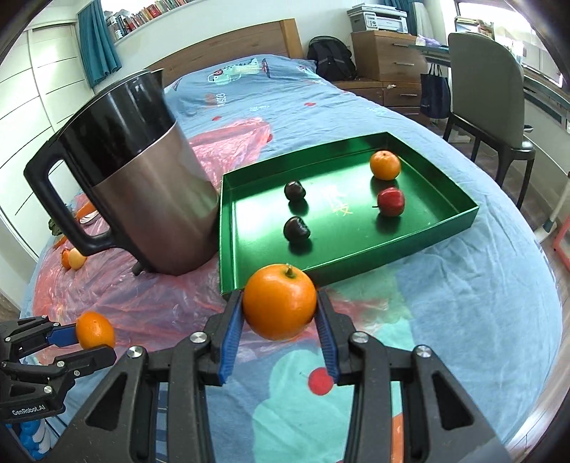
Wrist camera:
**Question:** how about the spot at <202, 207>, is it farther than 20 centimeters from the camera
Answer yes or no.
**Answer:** yes

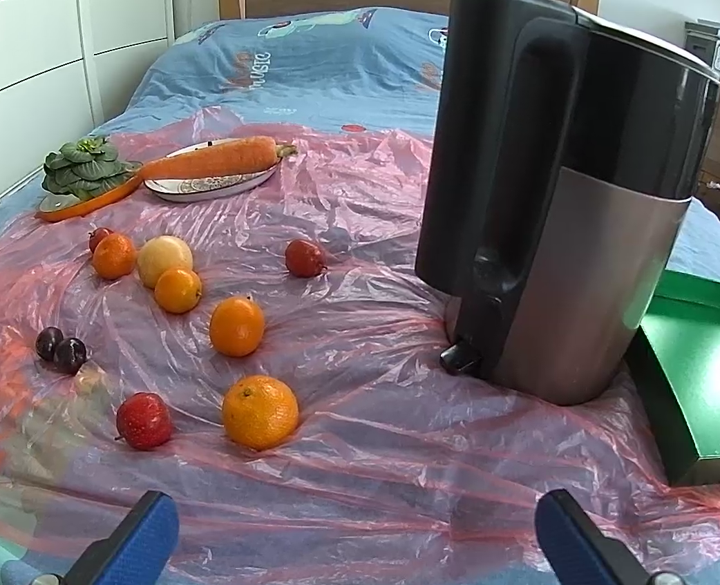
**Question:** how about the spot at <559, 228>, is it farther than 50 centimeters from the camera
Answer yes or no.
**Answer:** no

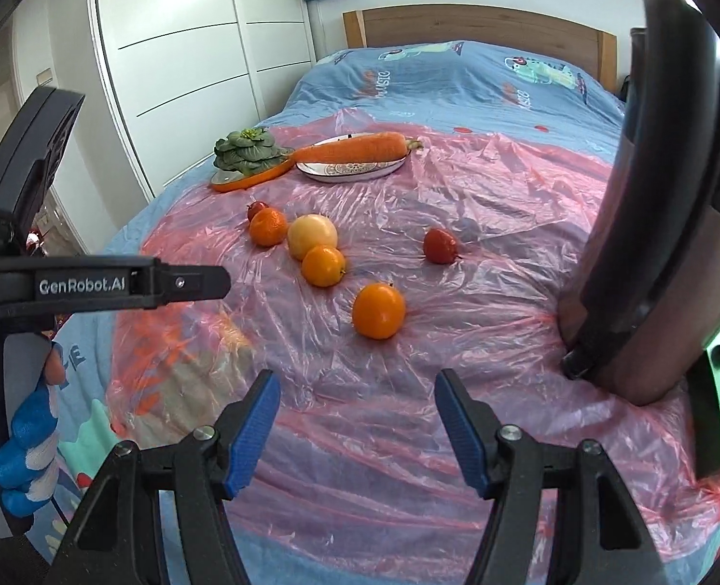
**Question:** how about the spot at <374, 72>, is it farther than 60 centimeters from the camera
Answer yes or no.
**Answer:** yes

